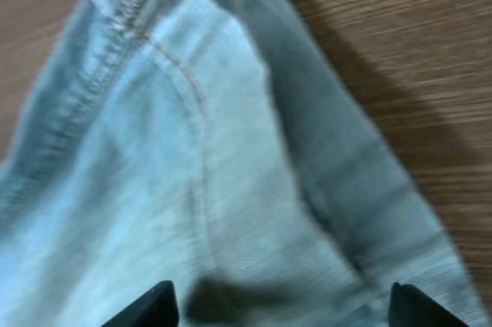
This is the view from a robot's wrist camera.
lateral move to align with the denim located at (114, 177): Left: 8.6 centimetres
fingers to the denim located at (114, 177) forward along the gripper's pointing direction: 8.9 centimetres
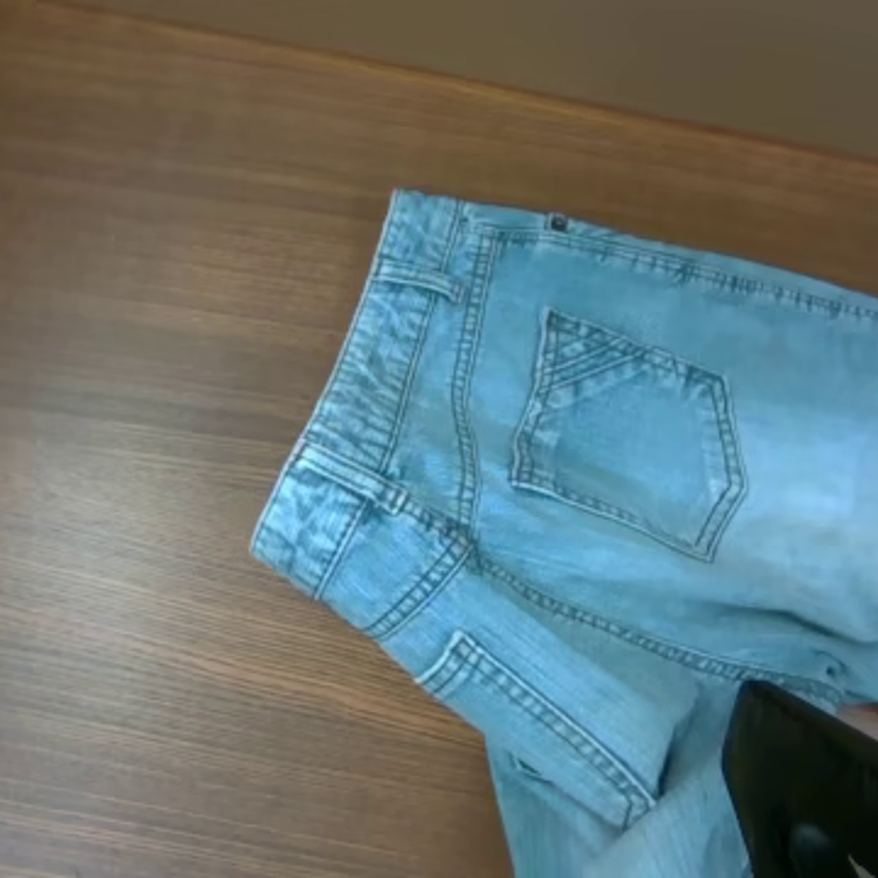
lateral move to align with the denim: Right: 17.5 centimetres
fingers to the denim forward along the gripper's pointing direction: 30.3 centimetres
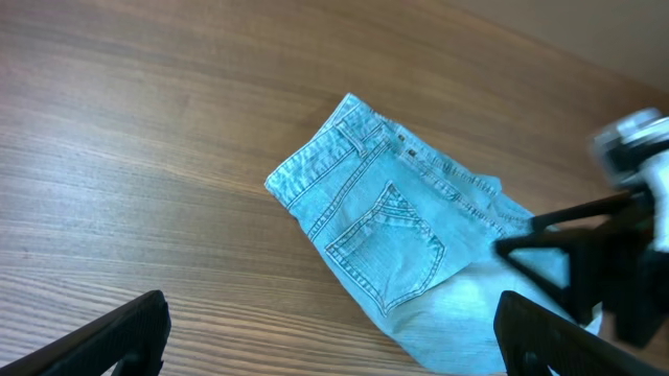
lateral move to align with the denim: Right: 8.1 centimetres
fingers to the denim forward along the gripper's pointing direction: 28.0 centimetres
